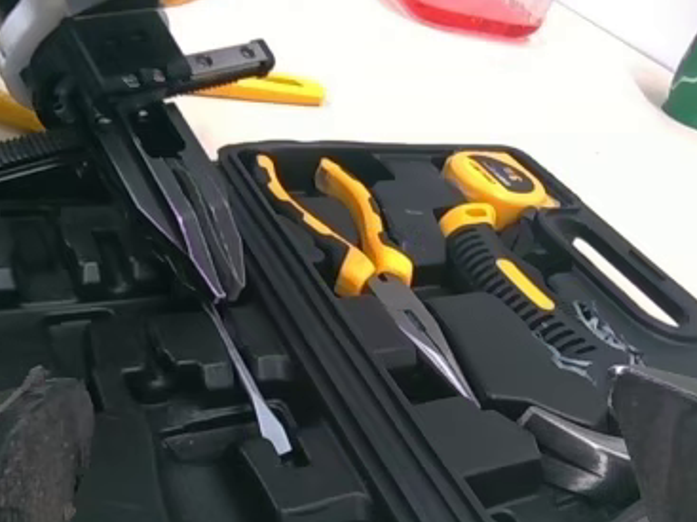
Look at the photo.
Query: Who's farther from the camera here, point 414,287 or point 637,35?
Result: point 637,35
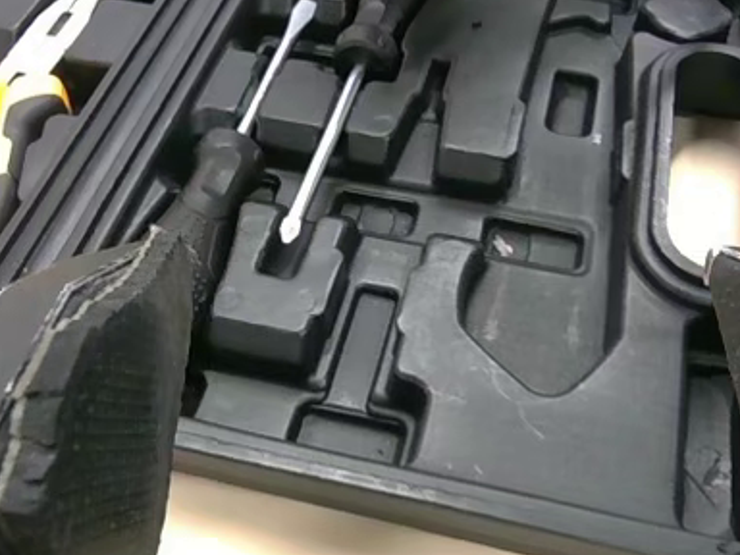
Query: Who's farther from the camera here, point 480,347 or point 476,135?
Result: point 476,135
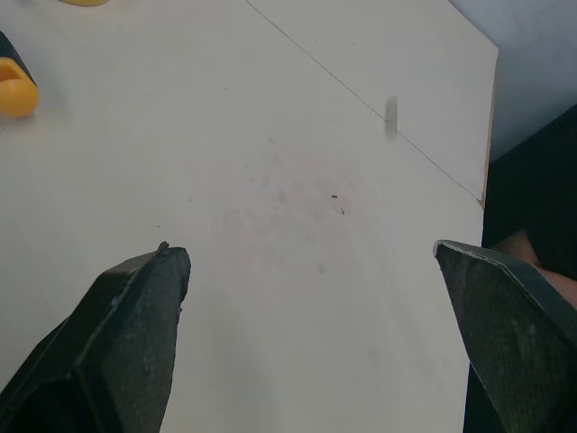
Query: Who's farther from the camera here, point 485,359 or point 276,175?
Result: point 276,175
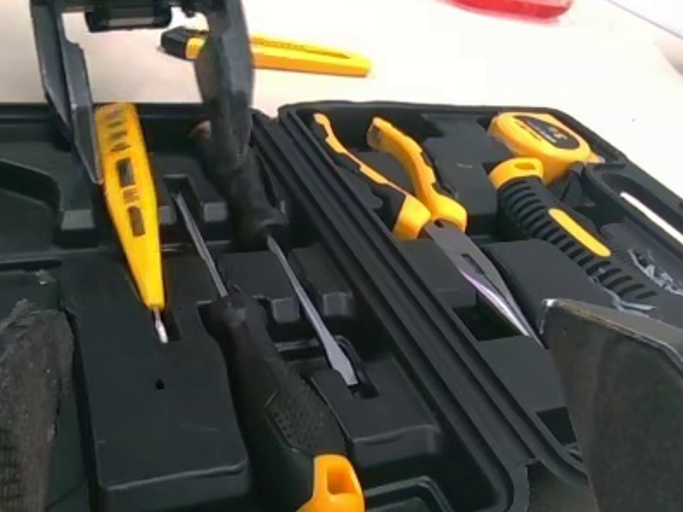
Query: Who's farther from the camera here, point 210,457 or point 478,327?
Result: point 478,327
